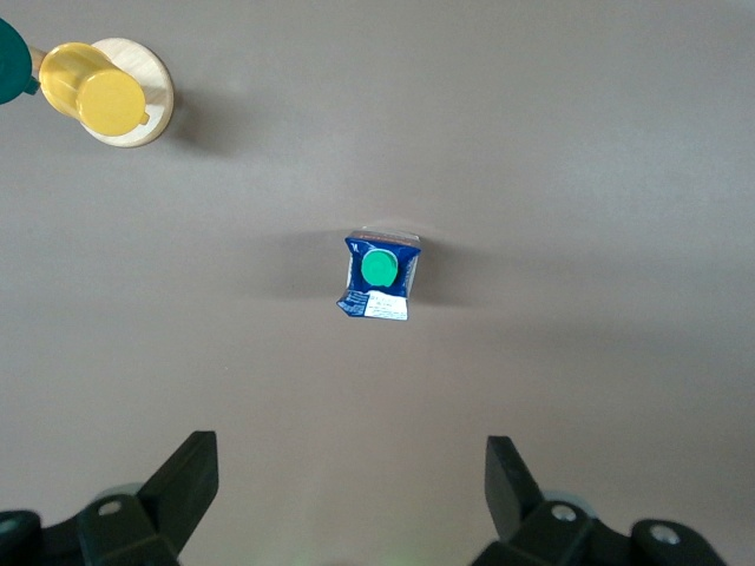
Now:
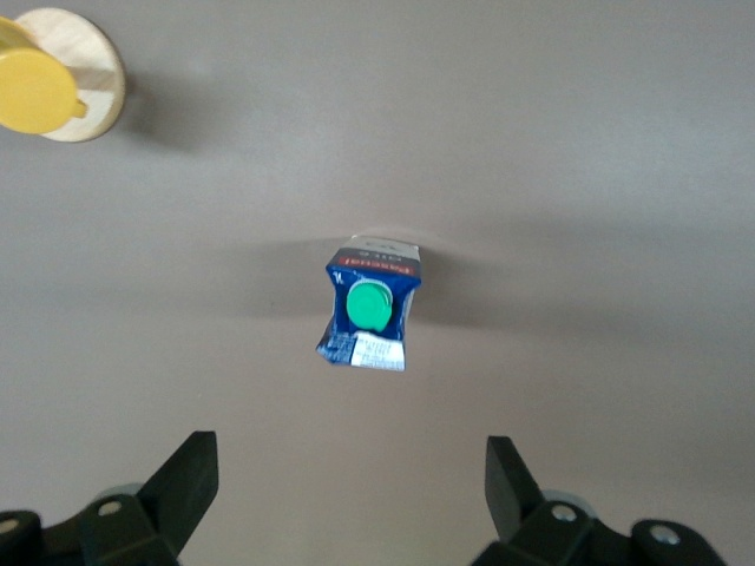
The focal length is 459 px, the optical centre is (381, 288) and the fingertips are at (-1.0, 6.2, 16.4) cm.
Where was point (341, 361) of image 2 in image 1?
[356, 314]
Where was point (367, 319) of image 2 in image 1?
[377, 278]
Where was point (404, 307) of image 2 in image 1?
[407, 270]
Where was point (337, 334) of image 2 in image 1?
[354, 291]
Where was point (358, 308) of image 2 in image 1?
[370, 269]
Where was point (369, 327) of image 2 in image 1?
[380, 284]
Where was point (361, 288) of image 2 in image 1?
[373, 254]
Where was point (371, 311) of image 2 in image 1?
[380, 272]
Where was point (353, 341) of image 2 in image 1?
[366, 297]
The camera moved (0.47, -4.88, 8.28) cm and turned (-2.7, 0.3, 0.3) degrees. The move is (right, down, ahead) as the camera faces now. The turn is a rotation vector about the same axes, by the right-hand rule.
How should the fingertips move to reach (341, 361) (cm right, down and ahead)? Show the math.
In image 1: (356, 314)
Lens distortion: small
With the camera's turn undone = (356, 314) rotated by (2.7, -0.3, -0.3) degrees = (354, 292)
Disparity in y = 292 - 361 = -69 px
Pixels from centre = 292 - 288 = 4 px
Depth = (focal length * move down - pixels from centre * move ahead) / disparity = (459 * (-4.88) - 4 * 8.28) / (-69) = (-2239.92 - 33.12) / (-69) = -2273.04 / (-69) = 32.9 cm
Right of the camera = (x - centre x) * depth / focal length = (341 - 381) * 32.9 / 459 = -2.9 cm
Down from the camera = (y - centre y) * depth / focal length = (361 - 288) * 32.9 / 459 = 5.2 cm
Offset = (right, down, depth) - fingertips = (-2.9, 5.2, 32.9) - (-1.0, 6.2, 16.4) = (-1.9, -1.0, 16.5) cm
Between the fingers? no
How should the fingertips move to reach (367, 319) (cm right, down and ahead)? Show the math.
In image 1: (377, 278)
Lens distortion: small
With the camera's turn undone = (377, 278) rotated by (2.7, -0.3, -0.3) degrees = (374, 256)
Disparity in y = 256 - 319 = -63 px
Pixels from centre = 256 - 288 = -32 px
Depth = (focal length * move down - pixels from centre * move ahead) / disparity = (459 * (-4.88) - (-32) * 8.28) / (-63) = (-2239.92 - (-264.96)) / (-63) = -1974.96 / (-63) = 31.3 cm
Right of the camera = (x - centre x) * depth / focal length = (367 - 381) * 31.3 / 459 = -1.0 cm
Down from the camera = (y - centre y) * depth / focal length = (319 - 288) * 31.3 / 459 = 2.1 cm
Offset = (right, down, depth) - fingertips = (-1.0, 2.1, 31.3) - (-1.0, 6.2, 16.4) = (0.0, -4.1, 14.9) cm
Between the fingers? no
